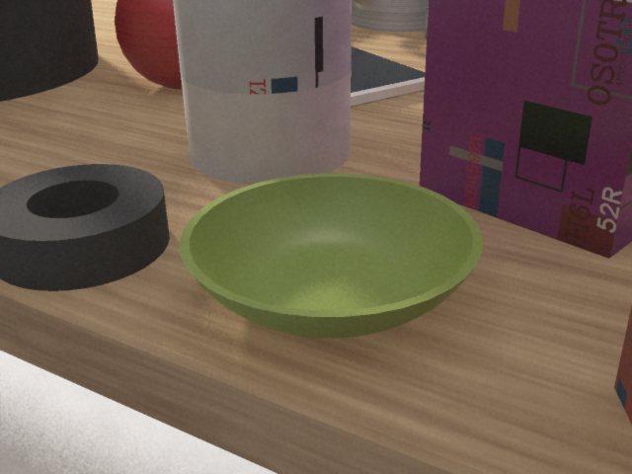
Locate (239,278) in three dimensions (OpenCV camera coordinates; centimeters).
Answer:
(-2.5, 1.4, 24.4)

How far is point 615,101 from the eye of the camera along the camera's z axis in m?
0.241

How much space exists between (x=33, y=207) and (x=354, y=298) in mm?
124

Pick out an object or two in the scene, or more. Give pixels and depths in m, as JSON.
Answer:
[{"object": "bowl", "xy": [331, 253], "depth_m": 0.262}]

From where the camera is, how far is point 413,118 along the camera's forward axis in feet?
1.297

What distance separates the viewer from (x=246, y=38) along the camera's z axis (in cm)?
29.5

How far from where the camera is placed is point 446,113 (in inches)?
11.47

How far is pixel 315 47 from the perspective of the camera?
0.304m

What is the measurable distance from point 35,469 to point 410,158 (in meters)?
1.277

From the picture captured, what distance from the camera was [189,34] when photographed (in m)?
0.307

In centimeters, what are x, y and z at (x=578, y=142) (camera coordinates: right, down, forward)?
(8.9, -3.2, 25.6)

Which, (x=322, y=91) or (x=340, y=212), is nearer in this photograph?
(x=340, y=212)

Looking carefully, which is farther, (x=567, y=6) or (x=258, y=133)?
(x=258, y=133)

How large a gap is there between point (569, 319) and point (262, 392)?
0.097 m

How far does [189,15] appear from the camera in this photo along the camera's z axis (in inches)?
11.92

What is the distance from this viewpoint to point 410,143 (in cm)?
36.4

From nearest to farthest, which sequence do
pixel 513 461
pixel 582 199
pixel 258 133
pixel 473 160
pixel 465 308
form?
pixel 513 461 < pixel 465 308 < pixel 582 199 < pixel 473 160 < pixel 258 133

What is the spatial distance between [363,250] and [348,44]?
10.5 centimetres
